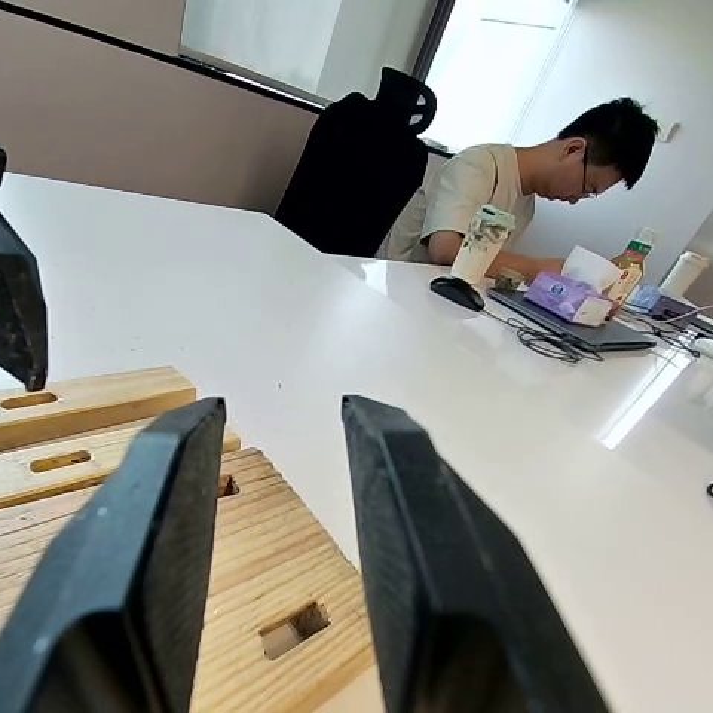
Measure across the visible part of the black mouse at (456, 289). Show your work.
Physical span ≈ 8.1 cm
Edge pixels: (435, 279), (484, 304)
Span in the image = √((484 − 435)² + (304 − 279)²) = 55 px
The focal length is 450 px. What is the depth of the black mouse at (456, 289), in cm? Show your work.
Distance from the camera = focal length × physical span / span in the image = 450 × 8.1 / 55 = 66.3 cm
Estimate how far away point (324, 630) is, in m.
0.169
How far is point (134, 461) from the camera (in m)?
0.070
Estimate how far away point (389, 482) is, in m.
0.066
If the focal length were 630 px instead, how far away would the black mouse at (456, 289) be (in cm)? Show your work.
Distance from the camera = focal length × physical span / span in the image = 630 × 8.1 / 55 = 92.8 cm
